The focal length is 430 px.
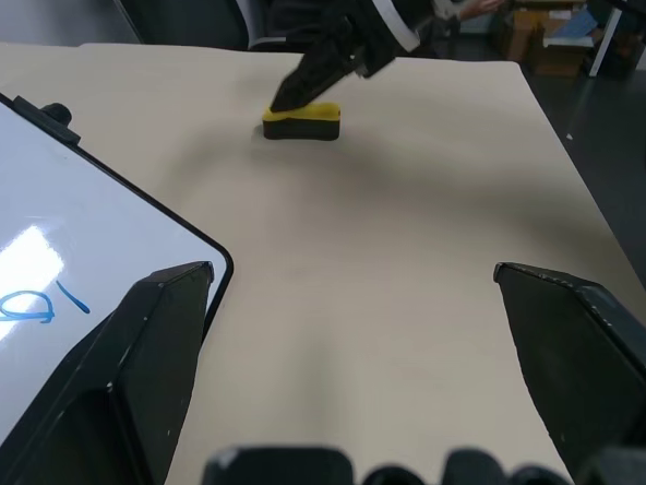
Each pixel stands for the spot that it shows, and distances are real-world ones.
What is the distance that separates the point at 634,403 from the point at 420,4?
0.27 meters

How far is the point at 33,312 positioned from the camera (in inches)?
6.21

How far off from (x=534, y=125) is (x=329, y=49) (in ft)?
0.79

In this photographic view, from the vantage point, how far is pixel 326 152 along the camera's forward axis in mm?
383

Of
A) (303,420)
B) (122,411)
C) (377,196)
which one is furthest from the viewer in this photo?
(377,196)

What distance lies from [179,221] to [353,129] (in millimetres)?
231

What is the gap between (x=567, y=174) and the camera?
357mm

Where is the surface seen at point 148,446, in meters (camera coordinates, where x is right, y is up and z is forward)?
(-0.027, -0.031, 0.065)

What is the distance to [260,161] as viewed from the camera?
1.233 ft

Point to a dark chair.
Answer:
[189, 9]

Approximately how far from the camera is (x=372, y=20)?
27.3 centimetres

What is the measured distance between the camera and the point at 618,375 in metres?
0.06

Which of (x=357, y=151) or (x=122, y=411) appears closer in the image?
(x=122, y=411)

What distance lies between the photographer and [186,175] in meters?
0.36

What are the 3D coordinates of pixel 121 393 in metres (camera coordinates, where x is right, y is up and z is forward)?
(-0.028, -0.021, 0.059)

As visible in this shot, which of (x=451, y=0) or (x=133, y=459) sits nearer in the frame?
(x=133, y=459)

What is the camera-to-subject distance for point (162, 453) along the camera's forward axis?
70 millimetres

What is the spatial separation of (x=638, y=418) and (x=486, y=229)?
0.26 m
